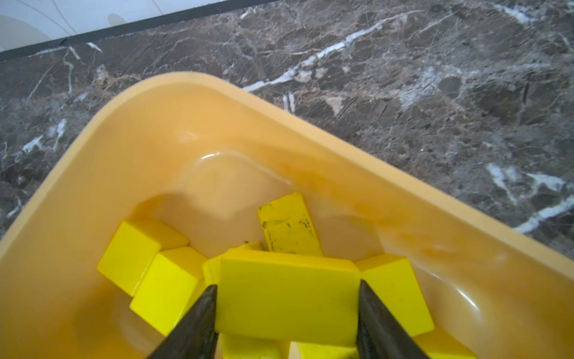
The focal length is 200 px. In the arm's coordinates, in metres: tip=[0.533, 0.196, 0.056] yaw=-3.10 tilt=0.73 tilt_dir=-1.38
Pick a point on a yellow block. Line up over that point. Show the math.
Yellow block: pixel (287, 307)
Where the gripper would land: (286, 292)
Offset right in the image ≈ 0.002 m
Offset up in the image ≈ -0.003 m
Image right, in the arm's axes = (cos(yaw), sin(yaw)) = (cos(-3.10), sin(-3.10)) = (-0.999, -0.042)
Image up, in the arm's axes = (-sin(yaw), cos(yaw)) = (0.042, -0.999)
Move = offset right * image right + offset up * image up = 0.002 * (-0.999, -0.042) + (-0.003) * (0.042, -0.999) = (-0.002, 0.003) m
New position = tip + move = (0.533, 0.196) + (-0.002, 0.003) = (0.531, 0.199) m
Length of the move = sqrt((-0.002)^2 + 0.003^2) = 0.004 m
Lined up before moving (within 0.02 m)? 0.004 < 0.02, so yes
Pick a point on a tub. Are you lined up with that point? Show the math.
Tub: pixel (155, 124)
Where the gripper would land: (286, 292)
Offset right in the image ≈ -0.072 m
Offset up in the image ≈ 0.077 m
Image right, in the arm's axes = (cos(yaw), sin(yaw)) = (cos(-3.10), sin(-3.10)) = (-0.999, -0.042)
Image up, in the arm's axes = (-sin(yaw), cos(yaw)) = (0.042, -0.999)
Move = offset right * image right + offset up * image up = -0.072 * (-0.999, -0.042) + 0.077 * (0.042, -0.999) = (0.075, -0.074) m
New position = tip + move = (0.533, 0.196) + (0.075, -0.074) = (0.608, 0.122) m
Length of the move = sqrt(0.075^2 + (-0.074)^2) = 0.105 m
Lined up (within 0.02 m)? 0.105 >= 0.02, so no
